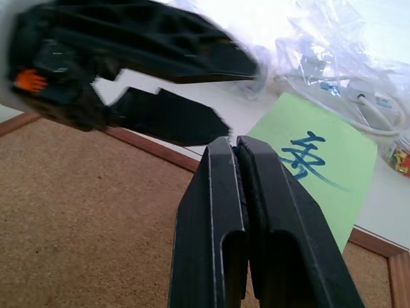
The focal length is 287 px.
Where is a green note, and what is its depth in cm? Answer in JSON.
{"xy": [321, 155], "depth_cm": 13.1}
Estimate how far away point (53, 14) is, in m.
0.120
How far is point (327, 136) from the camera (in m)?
0.140
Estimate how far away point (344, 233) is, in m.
0.118
